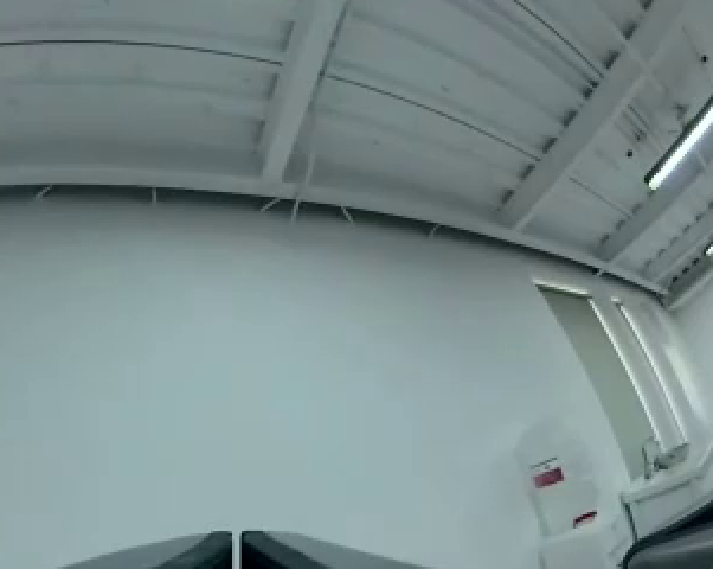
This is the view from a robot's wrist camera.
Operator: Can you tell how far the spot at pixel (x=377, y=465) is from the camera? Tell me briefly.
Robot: The camera is separated from the spot at pixel (x=377, y=465) by 116.5 cm.
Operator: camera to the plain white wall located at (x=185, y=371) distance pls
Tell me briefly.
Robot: The z-distance from the camera to the plain white wall located at (x=185, y=371) is 105.1 cm.
